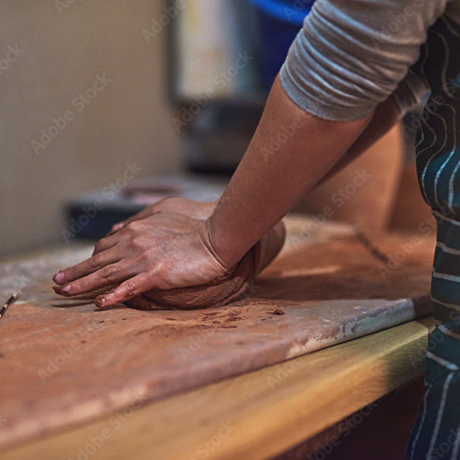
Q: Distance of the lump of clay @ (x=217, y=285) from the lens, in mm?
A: 868mm
